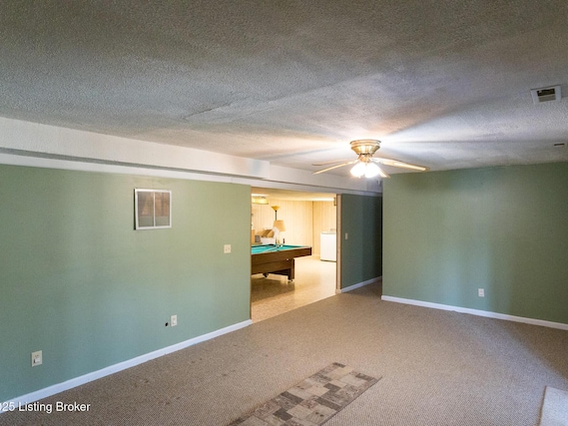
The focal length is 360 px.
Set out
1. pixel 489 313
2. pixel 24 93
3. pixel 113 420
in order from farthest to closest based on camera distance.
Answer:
1. pixel 489 313
2. pixel 113 420
3. pixel 24 93

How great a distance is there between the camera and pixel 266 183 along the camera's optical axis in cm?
516

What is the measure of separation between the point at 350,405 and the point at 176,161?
2.75 m

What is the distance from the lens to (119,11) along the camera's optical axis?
3.99ft

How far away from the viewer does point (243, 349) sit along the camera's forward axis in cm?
398

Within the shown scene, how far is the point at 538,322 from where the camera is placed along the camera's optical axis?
185 inches

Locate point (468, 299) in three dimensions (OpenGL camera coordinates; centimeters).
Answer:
(274, -128, -528)

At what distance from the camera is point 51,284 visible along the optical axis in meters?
3.10

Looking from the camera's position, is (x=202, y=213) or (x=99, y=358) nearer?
(x=99, y=358)

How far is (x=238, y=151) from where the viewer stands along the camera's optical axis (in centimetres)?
394

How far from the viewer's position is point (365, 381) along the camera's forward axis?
10.5ft

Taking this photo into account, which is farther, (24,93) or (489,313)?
(489,313)

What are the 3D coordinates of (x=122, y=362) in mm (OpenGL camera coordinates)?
(-1552, -1441, -3558)

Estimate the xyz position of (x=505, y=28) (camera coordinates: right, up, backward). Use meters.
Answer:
(0.78, 0.65, -1.25)

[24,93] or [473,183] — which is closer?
[24,93]

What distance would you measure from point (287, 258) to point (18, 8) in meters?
6.50

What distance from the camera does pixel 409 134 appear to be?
9.71 feet

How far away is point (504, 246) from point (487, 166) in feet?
3.79

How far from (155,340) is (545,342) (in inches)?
172

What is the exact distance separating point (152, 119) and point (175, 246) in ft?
5.71

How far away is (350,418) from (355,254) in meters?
4.60

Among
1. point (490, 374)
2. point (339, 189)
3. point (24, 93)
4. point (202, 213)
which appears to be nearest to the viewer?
point (24, 93)

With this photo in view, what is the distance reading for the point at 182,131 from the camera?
3024 mm
